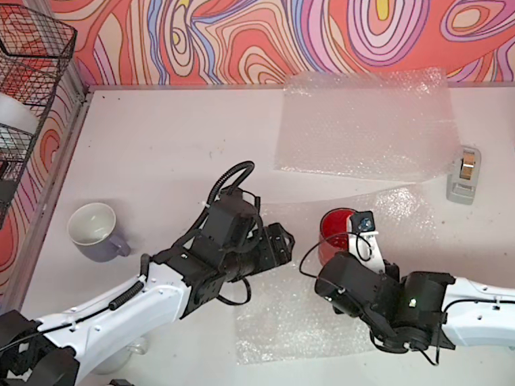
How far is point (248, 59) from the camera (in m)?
1.208
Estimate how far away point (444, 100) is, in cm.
119.2
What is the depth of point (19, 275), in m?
0.963
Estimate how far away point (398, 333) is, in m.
0.572
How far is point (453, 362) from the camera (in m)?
0.819
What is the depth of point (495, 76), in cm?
126.2
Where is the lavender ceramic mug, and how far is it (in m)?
(92, 228), 0.979 m
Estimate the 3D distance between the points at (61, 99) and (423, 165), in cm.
86.0
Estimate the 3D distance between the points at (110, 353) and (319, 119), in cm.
73.3
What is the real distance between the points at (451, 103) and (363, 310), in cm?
72.5
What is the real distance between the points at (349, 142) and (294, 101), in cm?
17.7
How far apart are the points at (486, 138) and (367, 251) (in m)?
0.533
